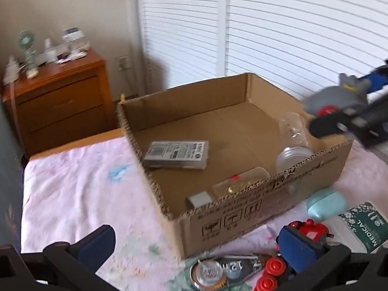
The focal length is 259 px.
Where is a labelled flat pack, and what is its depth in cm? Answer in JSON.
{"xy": [178, 155], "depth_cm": 34.0}
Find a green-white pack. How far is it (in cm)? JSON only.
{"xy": [365, 229], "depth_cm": 22.6}
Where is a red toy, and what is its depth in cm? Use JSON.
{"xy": [273, 272], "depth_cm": 21.7}
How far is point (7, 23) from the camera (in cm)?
86.7
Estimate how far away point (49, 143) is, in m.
1.04
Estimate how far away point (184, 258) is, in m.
0.25
